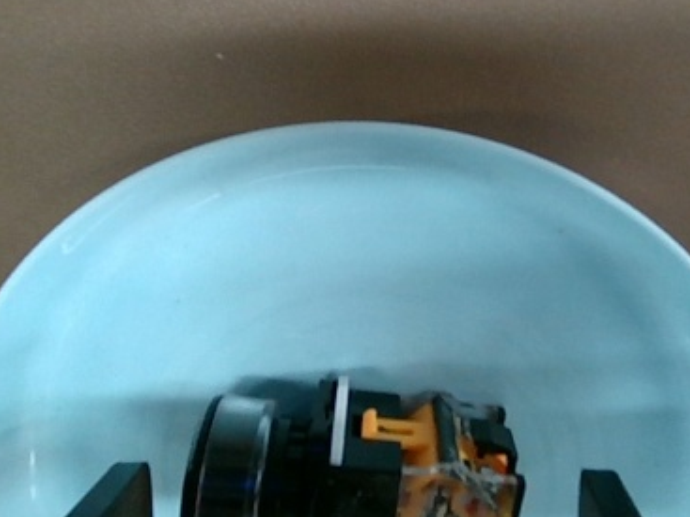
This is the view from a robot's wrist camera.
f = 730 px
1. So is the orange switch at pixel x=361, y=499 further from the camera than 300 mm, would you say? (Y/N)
N
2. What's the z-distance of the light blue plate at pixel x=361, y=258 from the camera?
161 mm
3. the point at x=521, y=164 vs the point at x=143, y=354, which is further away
The point at x=143, y=354
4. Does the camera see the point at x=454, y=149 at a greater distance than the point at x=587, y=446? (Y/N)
N
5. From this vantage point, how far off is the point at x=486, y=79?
148 mm
